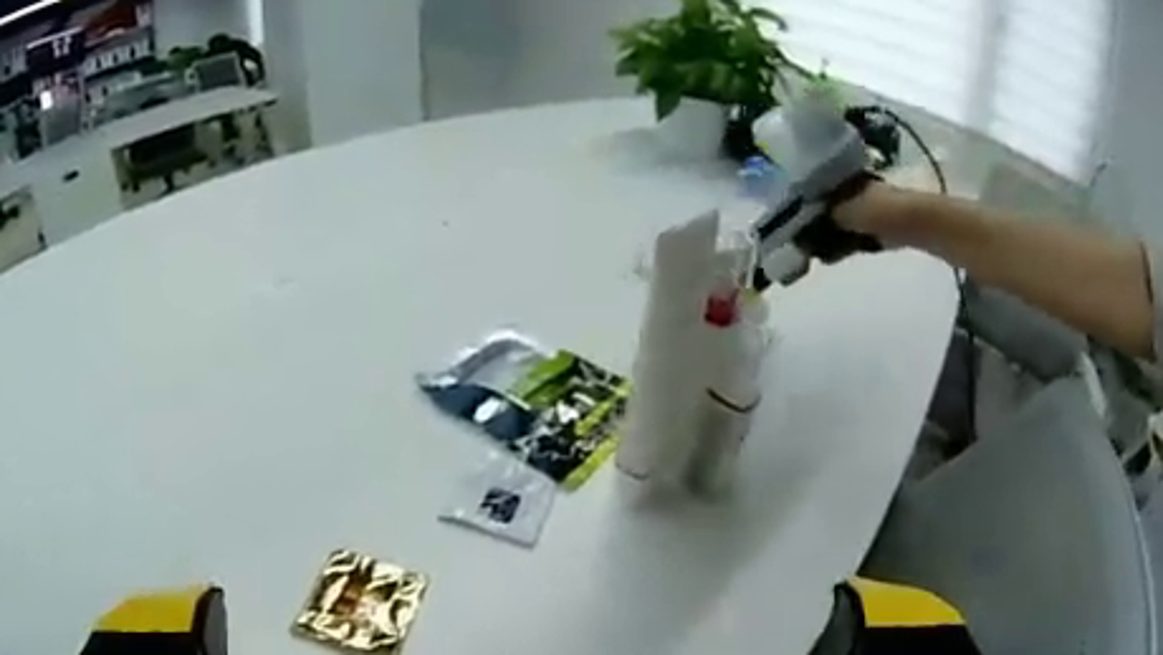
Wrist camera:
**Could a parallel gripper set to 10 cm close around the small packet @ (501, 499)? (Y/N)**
Y

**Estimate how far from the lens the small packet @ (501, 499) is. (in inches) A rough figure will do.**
13

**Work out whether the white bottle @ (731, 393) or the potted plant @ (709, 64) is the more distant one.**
potted plant

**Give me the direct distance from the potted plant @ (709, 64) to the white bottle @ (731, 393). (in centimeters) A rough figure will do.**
79

